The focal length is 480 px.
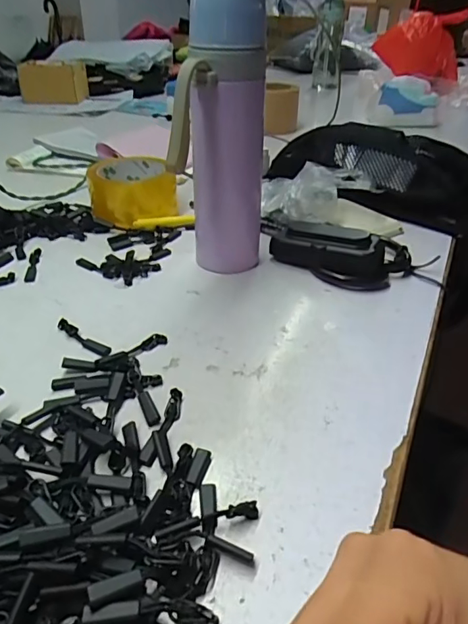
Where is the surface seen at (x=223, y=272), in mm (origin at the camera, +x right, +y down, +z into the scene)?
(-11, -39, 471)

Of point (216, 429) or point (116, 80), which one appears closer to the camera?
point (216, 429)

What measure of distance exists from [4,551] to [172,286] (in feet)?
0.87

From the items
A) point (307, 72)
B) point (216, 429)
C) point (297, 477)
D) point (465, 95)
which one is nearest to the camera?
point (297, 477)

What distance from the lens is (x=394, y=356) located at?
370mm

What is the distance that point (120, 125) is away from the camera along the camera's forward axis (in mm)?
1030

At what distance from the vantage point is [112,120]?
1.03 metres

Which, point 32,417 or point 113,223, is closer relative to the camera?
point 32,417

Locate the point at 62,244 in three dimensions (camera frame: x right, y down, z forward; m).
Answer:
(-0.186, -0.073, 0.517)

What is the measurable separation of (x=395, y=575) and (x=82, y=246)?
1.460 feet

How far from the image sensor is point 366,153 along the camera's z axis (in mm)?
574

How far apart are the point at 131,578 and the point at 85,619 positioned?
0.075 ft

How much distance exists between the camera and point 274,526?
0.25 meters

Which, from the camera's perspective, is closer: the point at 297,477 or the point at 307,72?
the point at 297,477

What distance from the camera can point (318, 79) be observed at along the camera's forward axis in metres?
1.31

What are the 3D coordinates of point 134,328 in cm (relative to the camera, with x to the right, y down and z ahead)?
(-8.2, 1.3, 39.3)

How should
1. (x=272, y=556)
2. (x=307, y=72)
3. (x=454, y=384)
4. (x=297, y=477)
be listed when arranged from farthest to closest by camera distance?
(x=307, y=72), (x=454, y=384), (x=297, y=477), (x=272, y=556)

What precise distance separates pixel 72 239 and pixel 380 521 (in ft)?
1.36

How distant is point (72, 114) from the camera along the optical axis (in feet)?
3.35

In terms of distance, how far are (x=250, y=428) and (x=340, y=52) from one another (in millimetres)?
1662

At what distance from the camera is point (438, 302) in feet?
1.41

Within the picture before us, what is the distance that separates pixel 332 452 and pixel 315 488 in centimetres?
3.0

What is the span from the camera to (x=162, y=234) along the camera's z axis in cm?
53.4
